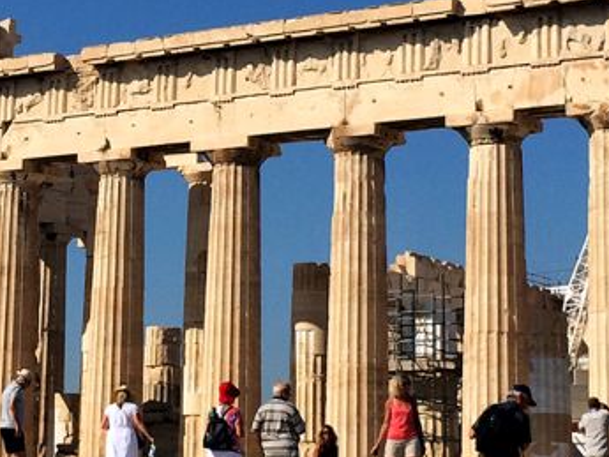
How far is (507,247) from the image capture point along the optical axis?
98.9 feet

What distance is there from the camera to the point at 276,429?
19.6 meters

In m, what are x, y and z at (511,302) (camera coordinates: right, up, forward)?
(3.72, -1.34, 29.91)

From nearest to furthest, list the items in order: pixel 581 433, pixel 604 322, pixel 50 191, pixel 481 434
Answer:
1. pixel 481 434
2. pixel 581 433
3. pixel 604 322
4. pixel 50 191

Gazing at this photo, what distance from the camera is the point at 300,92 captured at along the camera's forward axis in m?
33.0

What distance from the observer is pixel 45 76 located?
36.3 metres

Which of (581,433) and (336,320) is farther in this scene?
(336,320)

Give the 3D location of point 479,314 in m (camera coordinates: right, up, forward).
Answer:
(3.15, -1.56, 29.94)

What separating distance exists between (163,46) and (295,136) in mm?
3538

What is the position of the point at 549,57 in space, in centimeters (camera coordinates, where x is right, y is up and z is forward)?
(448, 313, 3038)

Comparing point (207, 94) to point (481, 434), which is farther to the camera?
point (207, 94)

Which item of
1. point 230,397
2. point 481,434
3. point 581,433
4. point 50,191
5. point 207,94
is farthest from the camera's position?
point 50,191

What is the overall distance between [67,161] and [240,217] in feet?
15.6

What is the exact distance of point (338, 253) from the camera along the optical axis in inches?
1258

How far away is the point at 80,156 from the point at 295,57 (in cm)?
548

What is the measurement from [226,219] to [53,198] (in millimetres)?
9943

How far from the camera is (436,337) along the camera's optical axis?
145 ft

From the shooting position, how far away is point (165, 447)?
3882 centimetres

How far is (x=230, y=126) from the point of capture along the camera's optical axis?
111ft

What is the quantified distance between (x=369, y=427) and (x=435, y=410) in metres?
11.6

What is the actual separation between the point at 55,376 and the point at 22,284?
6.37m

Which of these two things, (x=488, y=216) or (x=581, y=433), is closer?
(x=581, y=433)

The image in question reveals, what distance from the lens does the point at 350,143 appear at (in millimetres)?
32234
